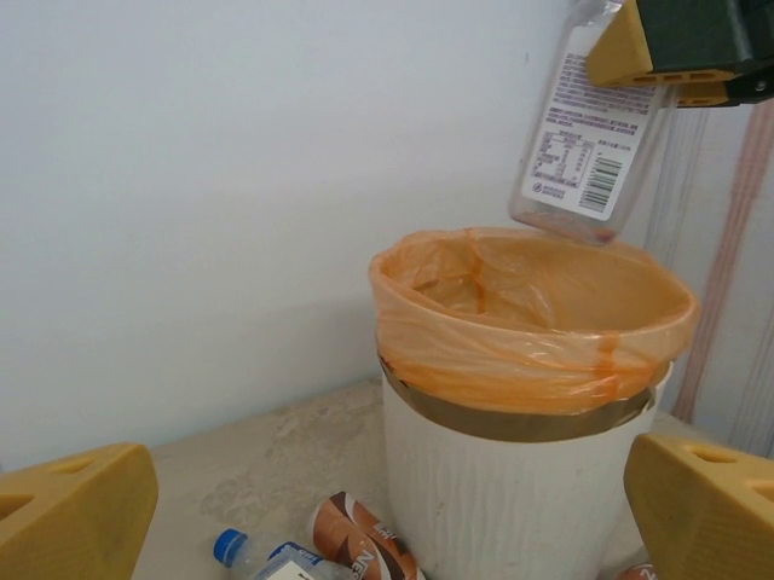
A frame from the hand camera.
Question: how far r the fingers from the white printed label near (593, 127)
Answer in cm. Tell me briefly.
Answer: Estimated at 22.7 cm.

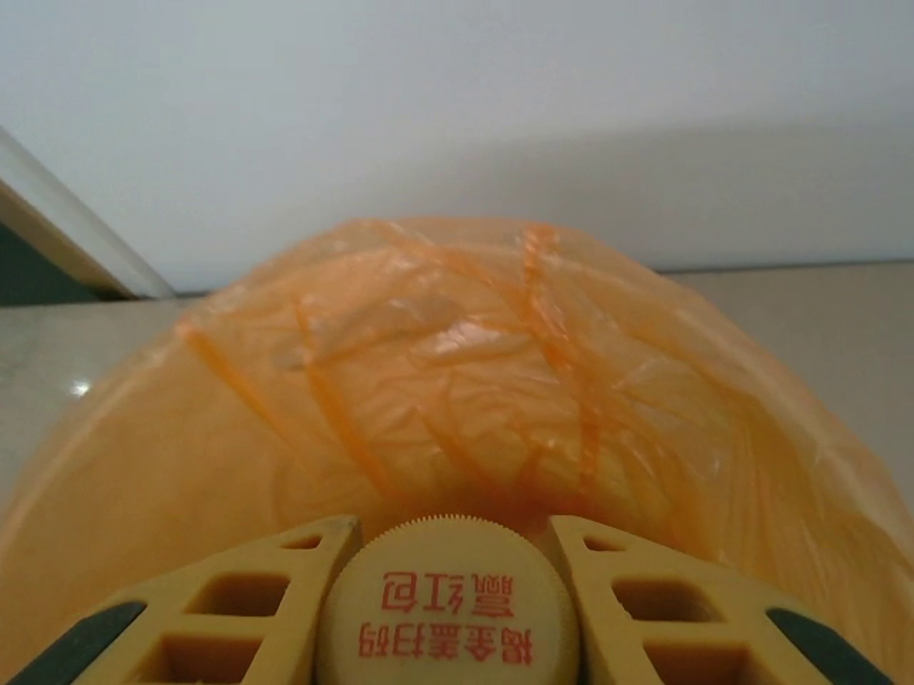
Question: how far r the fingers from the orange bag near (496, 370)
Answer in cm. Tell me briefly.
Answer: Estimated at 17.2 cm.

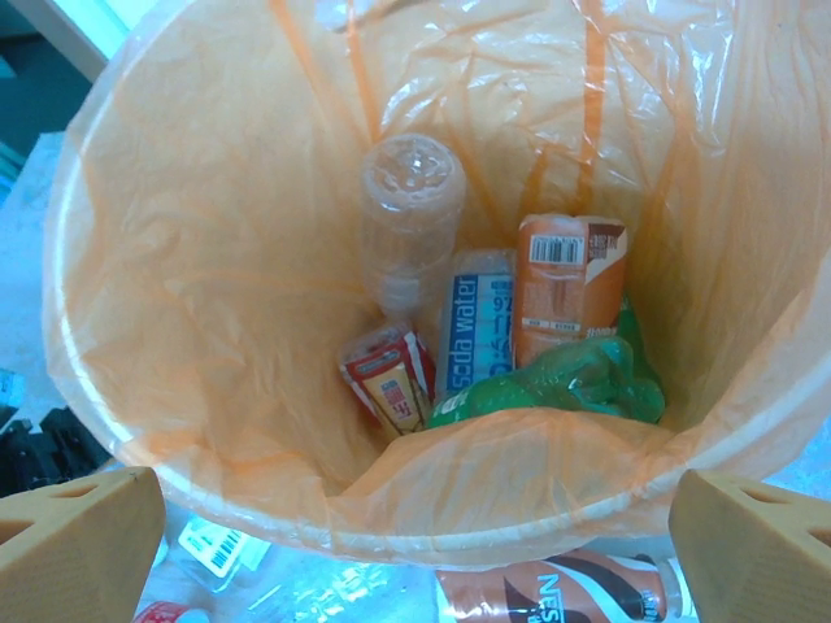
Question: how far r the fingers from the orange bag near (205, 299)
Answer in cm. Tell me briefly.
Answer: Estimated at 17.8 cm.

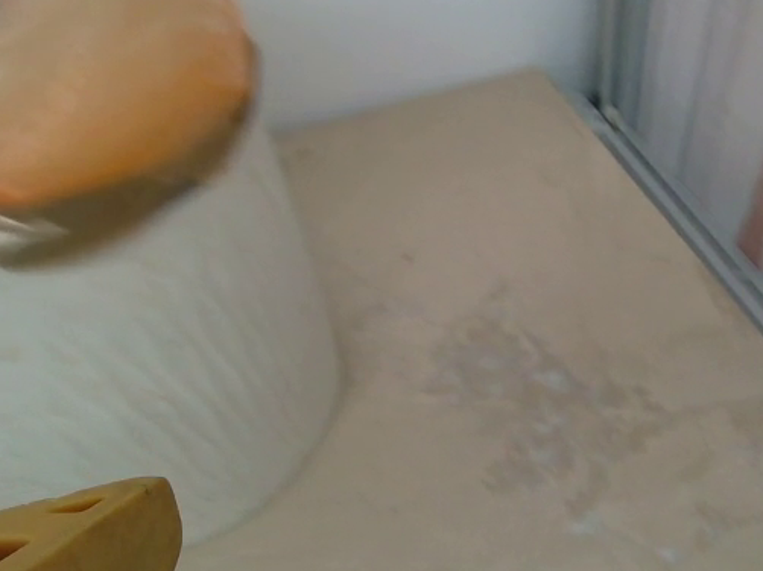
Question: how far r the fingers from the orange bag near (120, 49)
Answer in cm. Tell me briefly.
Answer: Estimated at 16.1 cm.

